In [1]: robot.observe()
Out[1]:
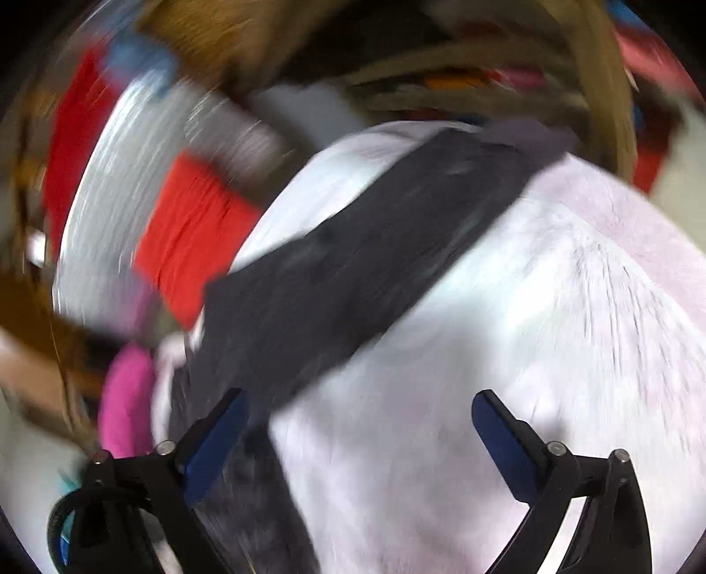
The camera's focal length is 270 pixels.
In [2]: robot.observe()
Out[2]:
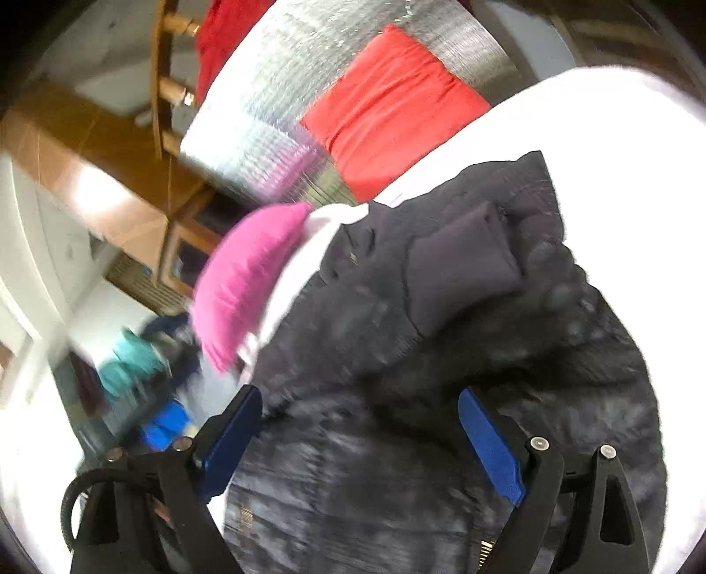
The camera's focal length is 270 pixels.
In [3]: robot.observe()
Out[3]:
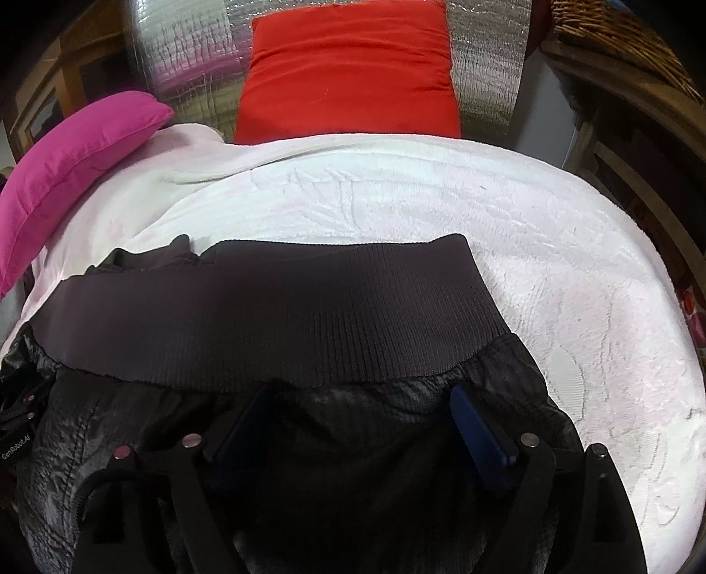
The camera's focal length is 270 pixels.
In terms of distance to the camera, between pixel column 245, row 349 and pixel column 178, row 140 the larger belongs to pixel column 178, row 140.
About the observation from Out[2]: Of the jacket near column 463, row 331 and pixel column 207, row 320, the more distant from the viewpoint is pixel column 207, row 320.
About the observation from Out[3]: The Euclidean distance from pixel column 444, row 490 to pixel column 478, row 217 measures 20.0 cm.
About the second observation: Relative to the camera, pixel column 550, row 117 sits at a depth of 21.2 cm.
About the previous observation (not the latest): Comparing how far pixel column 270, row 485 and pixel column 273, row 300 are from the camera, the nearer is pixel column 270, row 485.
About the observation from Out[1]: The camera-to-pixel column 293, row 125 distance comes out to 69.0 cm.
